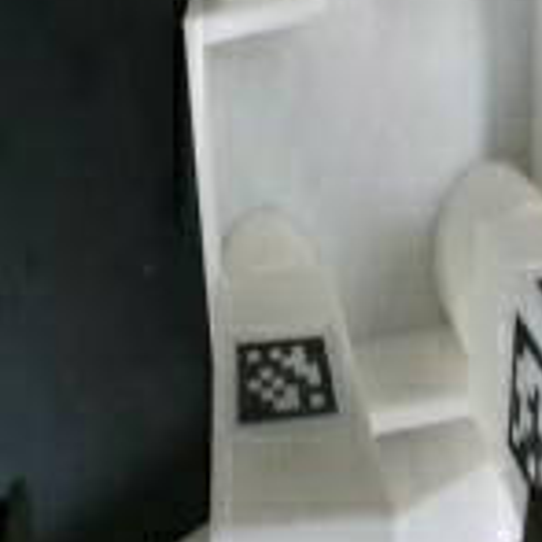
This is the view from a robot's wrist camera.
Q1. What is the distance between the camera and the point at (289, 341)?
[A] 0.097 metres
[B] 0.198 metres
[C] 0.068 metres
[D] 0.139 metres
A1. [D] 0.139 metres

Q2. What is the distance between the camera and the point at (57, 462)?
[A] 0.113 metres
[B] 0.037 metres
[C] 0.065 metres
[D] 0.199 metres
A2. [D] 0.199 metres

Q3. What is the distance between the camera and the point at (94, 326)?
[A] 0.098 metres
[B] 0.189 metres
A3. [B] 0.189 metres

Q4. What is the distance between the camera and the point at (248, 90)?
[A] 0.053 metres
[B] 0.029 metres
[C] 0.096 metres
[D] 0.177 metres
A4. [D] 0.177 metres

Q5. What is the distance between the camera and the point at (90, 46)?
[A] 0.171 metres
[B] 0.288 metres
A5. [A] 0.171 metres

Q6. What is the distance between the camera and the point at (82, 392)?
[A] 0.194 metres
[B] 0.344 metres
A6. [A] 0.194 metres

